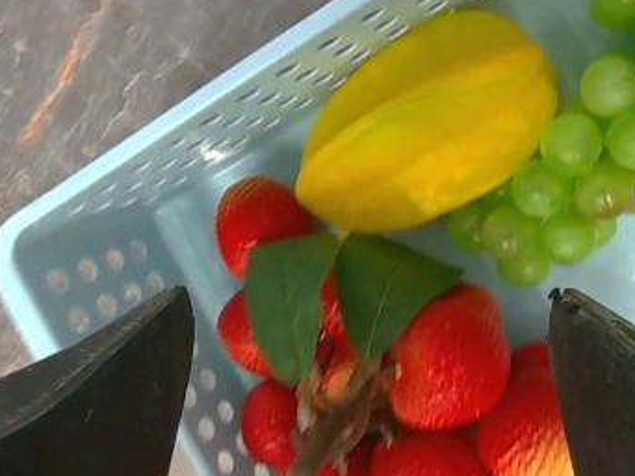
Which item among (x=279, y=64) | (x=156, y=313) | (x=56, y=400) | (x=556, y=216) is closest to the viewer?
(x=56, y=400)

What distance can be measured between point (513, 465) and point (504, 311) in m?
0.070

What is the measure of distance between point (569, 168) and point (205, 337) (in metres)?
0.162

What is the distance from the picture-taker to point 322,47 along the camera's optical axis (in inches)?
8.33

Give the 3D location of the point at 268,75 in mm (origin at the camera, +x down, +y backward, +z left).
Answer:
(-47, -209, 14)

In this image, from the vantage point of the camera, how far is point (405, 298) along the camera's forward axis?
0.701 feet

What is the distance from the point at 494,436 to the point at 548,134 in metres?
0.092

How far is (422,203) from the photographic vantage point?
0.231m

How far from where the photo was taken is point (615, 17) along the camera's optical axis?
8.46 inches

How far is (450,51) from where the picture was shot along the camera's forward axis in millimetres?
221

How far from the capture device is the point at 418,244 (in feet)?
0.900

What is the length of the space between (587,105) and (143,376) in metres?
0.157

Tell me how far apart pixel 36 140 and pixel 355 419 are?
202 mm

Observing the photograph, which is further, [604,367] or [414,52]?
[414,52]

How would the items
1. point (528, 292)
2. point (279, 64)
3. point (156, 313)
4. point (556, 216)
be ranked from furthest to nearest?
point (528, 292) > point (556, 216) > point (279, 64) > point (156, 313)

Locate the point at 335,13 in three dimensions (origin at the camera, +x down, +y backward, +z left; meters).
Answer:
(-0.060, -0.192, -0.005)

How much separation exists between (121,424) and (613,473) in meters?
0.074

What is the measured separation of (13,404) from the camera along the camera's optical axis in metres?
0.091

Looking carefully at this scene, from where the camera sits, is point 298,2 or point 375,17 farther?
point 298,2

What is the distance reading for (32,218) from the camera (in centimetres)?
23.3

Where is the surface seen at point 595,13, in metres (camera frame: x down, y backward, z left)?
(-0.072, -0.224, -0.089)

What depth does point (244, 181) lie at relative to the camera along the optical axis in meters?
0.275
